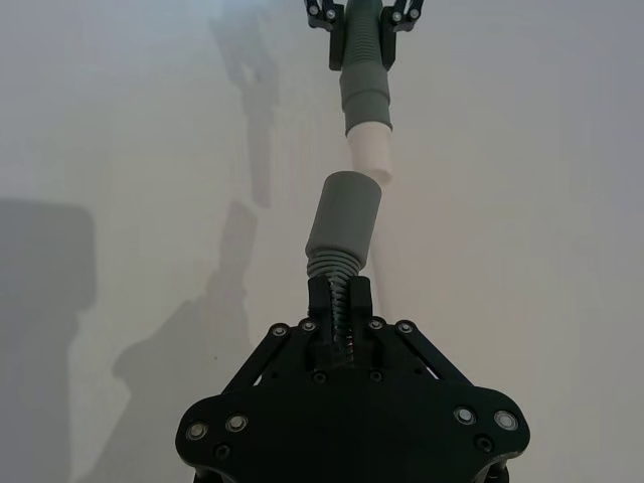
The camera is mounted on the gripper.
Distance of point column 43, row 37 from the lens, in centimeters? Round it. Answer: 21 centimetres.
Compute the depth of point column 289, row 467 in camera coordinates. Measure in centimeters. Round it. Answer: 10 centimetres.
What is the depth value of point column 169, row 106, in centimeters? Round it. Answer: 27 centimetres.
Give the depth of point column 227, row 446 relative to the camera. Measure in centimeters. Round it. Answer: 10 centimetres.
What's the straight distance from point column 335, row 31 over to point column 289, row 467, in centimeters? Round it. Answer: 22 centimetres.
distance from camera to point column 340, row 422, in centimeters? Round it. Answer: 11 centimetres.
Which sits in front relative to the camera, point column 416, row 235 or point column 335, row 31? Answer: Point column 335, row 31.
